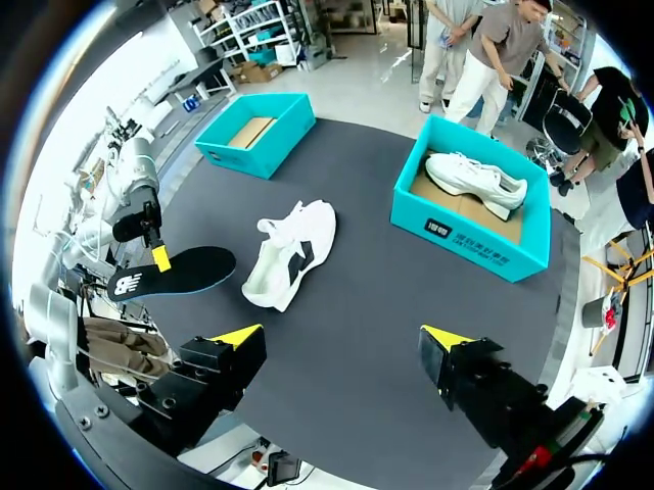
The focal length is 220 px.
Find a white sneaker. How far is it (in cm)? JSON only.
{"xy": [298, 245], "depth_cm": 44.8}
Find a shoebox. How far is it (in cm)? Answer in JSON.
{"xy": [512, 247], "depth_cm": 32.0}
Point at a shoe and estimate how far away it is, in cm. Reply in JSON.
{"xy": [457, 174], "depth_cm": 45.7}
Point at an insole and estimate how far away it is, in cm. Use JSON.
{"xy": [200, 267], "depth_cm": 31.3}
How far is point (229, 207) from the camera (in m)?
0.622
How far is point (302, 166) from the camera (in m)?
0.624
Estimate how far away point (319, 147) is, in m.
0.645
